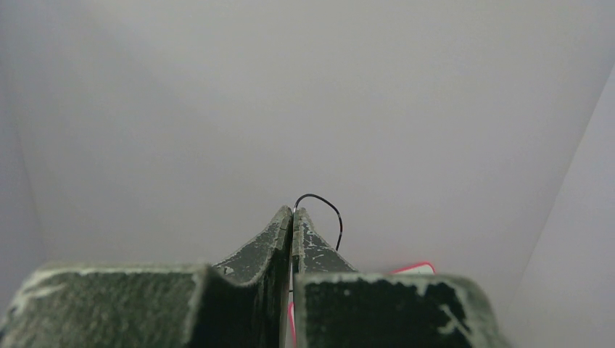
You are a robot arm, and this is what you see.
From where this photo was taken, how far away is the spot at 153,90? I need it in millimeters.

About 532mm.

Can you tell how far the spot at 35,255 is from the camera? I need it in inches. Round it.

About 22in.

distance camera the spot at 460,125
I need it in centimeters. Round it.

About 69cm.

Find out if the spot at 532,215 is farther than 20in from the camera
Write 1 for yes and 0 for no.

1

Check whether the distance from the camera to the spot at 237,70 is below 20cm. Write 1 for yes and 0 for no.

0

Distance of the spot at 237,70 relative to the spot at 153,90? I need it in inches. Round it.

About 6in.

